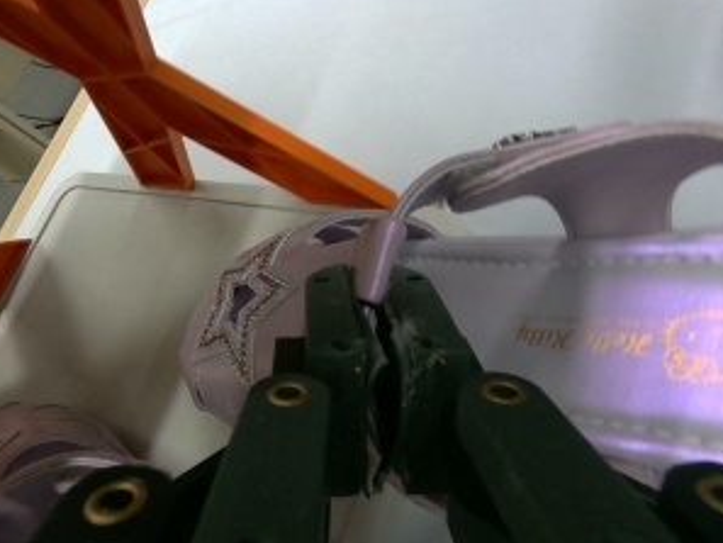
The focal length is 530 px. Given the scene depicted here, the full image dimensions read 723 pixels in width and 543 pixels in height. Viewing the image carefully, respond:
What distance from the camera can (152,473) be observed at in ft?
0.191

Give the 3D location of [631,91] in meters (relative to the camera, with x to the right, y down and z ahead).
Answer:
(0.091, -0.061, 0.184)

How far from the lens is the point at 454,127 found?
0.209 meters

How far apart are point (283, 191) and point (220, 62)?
0.133m

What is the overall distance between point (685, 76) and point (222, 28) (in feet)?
0.826

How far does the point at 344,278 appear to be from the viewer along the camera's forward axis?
105mm

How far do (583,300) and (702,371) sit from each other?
0.026m

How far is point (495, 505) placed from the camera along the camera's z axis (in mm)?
63

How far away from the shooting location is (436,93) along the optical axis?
22.0cm

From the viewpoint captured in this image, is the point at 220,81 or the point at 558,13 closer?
the point at 558,13

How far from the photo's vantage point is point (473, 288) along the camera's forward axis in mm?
138

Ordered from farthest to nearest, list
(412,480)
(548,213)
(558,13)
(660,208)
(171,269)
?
(171,269)
(558,13)
(548,213)
(660,208)
(412,480)

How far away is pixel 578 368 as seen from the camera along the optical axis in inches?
4.39

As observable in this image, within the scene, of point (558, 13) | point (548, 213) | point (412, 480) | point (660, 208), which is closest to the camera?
point (412, 480)

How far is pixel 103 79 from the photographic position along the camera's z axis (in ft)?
0.557

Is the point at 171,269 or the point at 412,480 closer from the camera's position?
the point at 412,480

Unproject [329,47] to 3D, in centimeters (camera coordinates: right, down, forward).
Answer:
(-1.6, -11.2, 26.4)

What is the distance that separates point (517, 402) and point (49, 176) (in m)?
0.365

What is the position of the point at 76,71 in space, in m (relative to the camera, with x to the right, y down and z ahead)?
(-0.097, -0.068, 0.171)

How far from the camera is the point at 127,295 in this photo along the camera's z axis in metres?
0.239

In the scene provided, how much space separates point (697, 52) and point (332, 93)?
0.464 ft

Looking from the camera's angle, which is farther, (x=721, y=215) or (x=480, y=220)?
(x=480, y=220)
